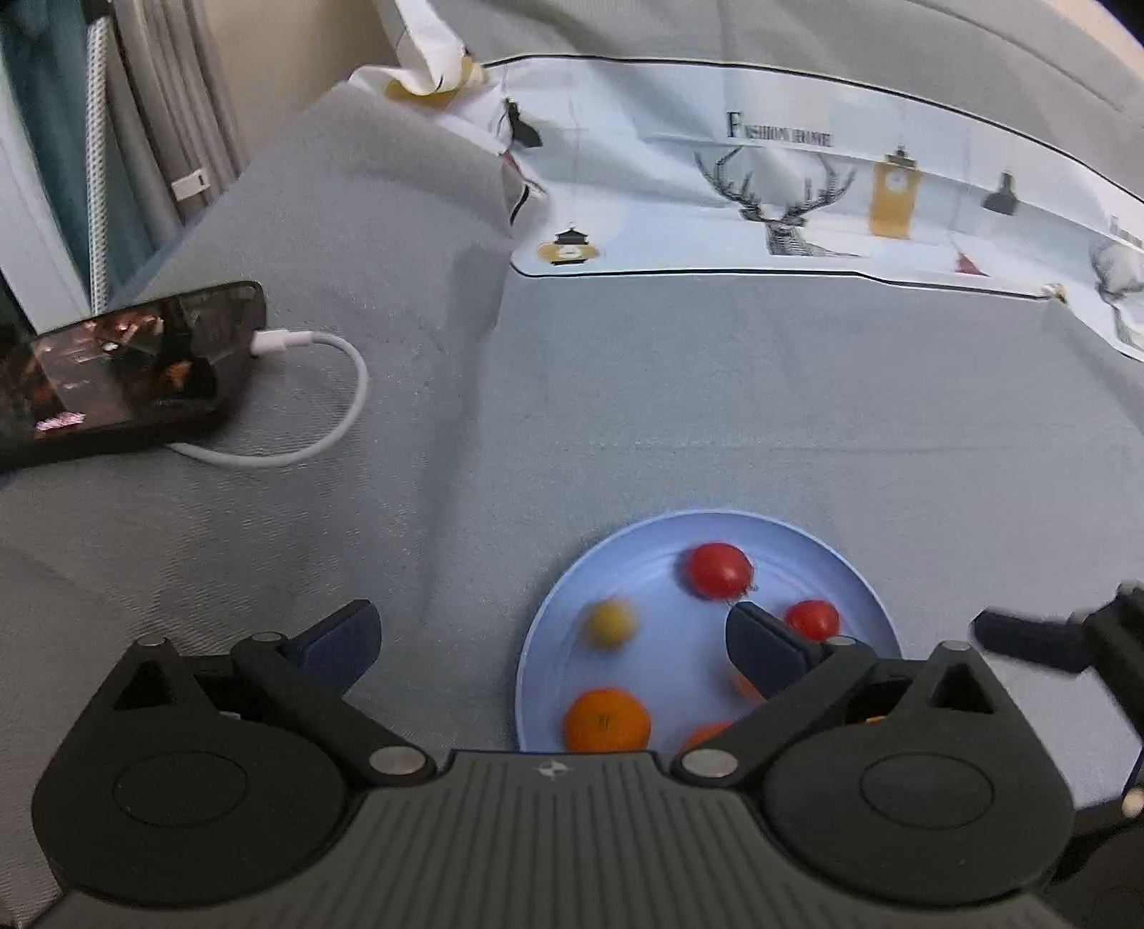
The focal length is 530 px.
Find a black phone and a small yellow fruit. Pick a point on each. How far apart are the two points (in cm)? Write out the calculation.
Black phone: pixel (152, 372), depth ≈ 15.2 cm
Small yellow fruit: pixel (609, 624), depth ≈ 25.6 cm
Gap across the image ≈ 20.8 cm
Depth gap = 25.6 - 15.2 = 10.4 cm
Straight-line distance = √(gap across the image² + depth gap²) = √(20.8² + 10.4²) = 23.3 cm
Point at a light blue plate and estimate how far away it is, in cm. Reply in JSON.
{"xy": [673, 666], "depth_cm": 25.2}
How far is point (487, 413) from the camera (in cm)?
35.2
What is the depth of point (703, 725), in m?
0.233
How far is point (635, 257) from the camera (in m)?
0.484
